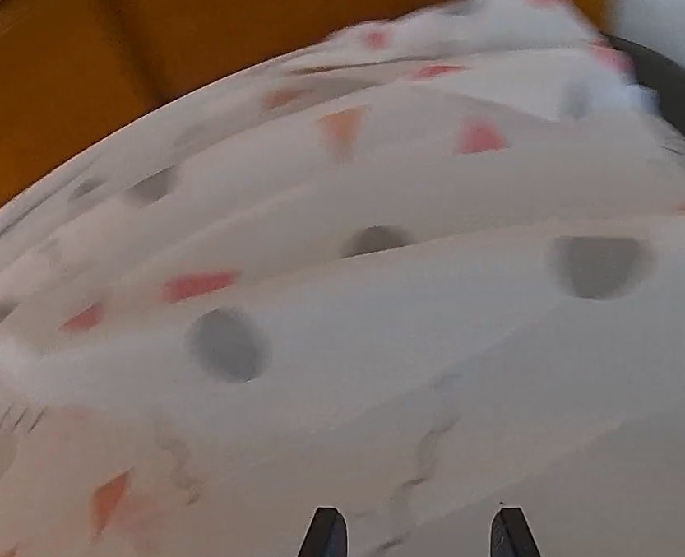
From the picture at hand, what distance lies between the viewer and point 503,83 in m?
0.249

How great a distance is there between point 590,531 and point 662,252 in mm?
96

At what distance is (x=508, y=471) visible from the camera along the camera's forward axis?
0.157 metres

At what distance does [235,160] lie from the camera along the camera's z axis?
26.0 cm

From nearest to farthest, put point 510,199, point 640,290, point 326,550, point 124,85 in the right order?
point 326,550 < point 640,290 < point 510,199 < point 124,85

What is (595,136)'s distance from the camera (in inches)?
9.72

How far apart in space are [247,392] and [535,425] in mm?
109

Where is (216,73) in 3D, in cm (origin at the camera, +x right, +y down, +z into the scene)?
(-9.5, -15.4, 34.7)

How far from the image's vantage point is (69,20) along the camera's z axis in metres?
0.279

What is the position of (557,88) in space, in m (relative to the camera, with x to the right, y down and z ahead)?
(0.109, -0.108, 0.242)

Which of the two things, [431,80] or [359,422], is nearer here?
[359,422]

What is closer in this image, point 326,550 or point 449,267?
point 326,550

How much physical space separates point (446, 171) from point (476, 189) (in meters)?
0.018

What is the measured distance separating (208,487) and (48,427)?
0.114 meters

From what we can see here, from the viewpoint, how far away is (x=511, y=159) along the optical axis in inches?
9.65

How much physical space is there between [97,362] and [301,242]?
11.3cm

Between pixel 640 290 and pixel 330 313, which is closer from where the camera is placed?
pixel 640 290

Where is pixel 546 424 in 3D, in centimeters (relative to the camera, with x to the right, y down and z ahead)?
(7.1, 5.0, 16.0)

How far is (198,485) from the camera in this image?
18.6 centimetres

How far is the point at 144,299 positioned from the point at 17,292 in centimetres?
10.1

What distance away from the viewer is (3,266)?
31.3 centimetres

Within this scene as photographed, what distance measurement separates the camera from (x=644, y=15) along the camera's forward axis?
35.0 cm

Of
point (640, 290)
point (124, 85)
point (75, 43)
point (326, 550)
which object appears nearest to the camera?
point (326, 550)
